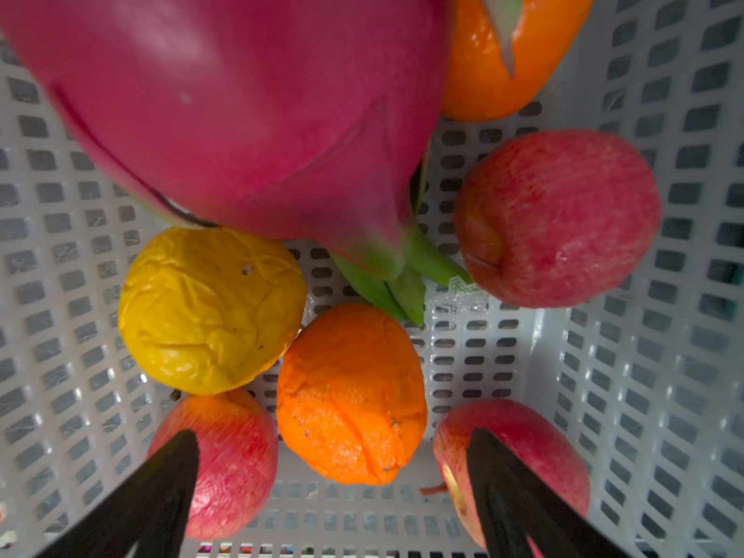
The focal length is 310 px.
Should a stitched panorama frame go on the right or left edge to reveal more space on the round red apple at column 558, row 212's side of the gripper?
Right
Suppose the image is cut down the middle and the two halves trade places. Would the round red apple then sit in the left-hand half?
Yes
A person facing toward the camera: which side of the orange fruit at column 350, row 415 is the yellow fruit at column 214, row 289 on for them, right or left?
Right
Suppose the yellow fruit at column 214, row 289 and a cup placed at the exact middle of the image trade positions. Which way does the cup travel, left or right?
Left
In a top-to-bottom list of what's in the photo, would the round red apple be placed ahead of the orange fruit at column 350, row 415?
Yes
